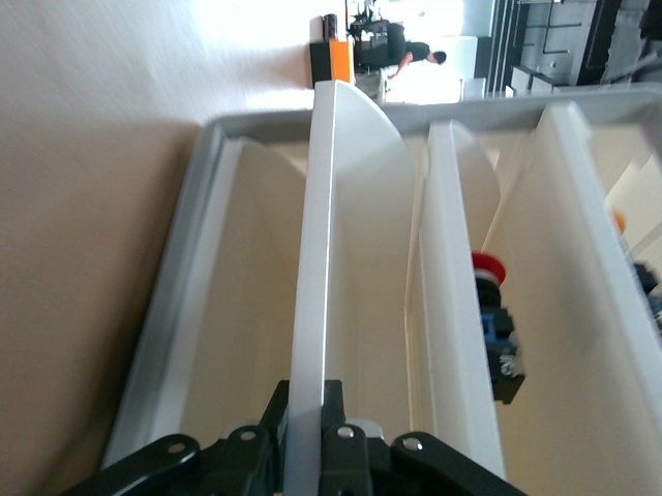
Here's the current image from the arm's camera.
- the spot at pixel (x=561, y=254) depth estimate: 21.3 cm
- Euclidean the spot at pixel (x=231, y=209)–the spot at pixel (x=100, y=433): 13.0 cm
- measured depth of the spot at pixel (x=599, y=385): 17.6 cm
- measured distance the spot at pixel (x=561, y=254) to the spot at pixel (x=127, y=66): 23.4 cm
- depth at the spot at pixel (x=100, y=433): 16.4 cm
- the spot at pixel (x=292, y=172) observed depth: 27.2 cm
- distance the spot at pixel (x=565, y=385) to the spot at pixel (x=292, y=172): 20.3 cm
